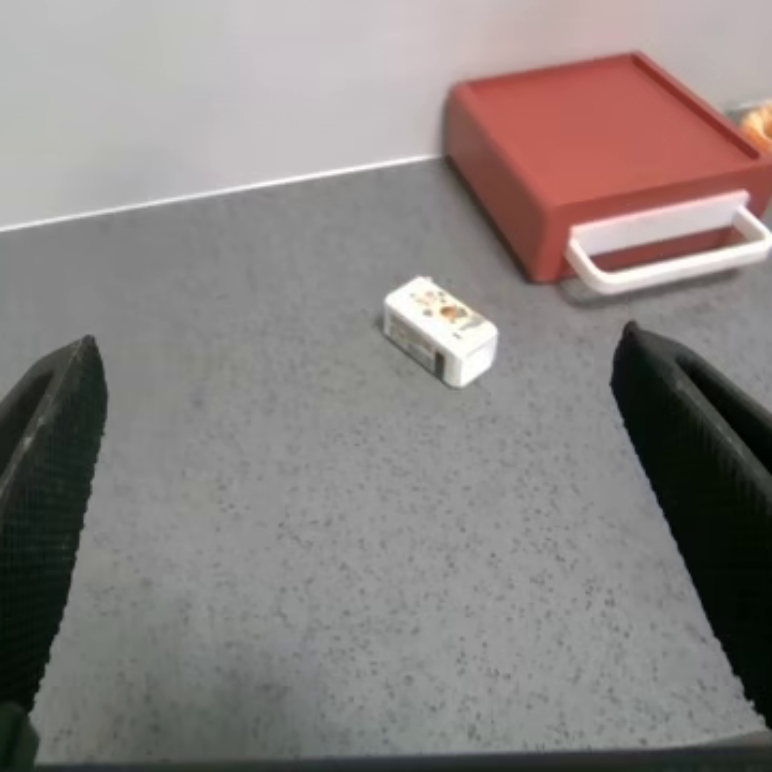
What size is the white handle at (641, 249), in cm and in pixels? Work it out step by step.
Real span ≈ 15.6 cm
Edge pixels: (570, 265), (761, 223)
Span in the image = √((761 - 570)² + (265 - 223)²) = 196 px
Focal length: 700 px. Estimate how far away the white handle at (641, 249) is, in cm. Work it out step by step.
Depth = focal length × real span / span in the image = 700 × 15.6 / 196 = 55.7 cm
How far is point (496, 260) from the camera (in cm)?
59.8
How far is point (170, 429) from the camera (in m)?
0.504
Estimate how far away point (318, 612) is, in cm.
40.5
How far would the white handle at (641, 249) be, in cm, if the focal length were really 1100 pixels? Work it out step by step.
Depth = focal length × real span / span in the image = 1100 × 15.6 / 196 = 87.6 cm
